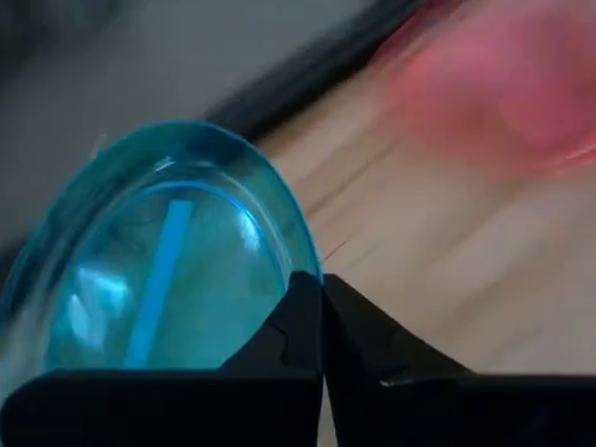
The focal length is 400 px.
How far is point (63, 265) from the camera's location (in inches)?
5.78

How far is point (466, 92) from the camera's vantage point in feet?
0.762

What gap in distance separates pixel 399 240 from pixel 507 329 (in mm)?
58

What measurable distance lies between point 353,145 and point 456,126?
0.057 m

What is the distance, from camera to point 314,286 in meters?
0.095

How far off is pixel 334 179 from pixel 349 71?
3.31 inches

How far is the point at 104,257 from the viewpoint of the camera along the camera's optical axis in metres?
0.144

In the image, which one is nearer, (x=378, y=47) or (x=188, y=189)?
(x=188, y=189)

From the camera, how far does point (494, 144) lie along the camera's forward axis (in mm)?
210

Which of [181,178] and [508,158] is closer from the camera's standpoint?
[181,178]

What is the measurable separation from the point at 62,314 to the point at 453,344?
15.1 centimetres

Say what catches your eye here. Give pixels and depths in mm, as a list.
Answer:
- small blue plate [143,298]: 138 mm

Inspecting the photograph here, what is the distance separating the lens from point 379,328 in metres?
0.074

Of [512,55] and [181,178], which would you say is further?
[512,55]

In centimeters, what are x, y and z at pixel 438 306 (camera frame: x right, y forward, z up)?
(6.0, 17.3, -3.5)

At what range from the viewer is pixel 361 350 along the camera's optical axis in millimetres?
67

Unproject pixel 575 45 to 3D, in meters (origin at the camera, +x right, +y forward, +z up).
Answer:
(0.164, 0.240, 0.105)

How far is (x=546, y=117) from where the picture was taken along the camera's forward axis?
0.214 meters
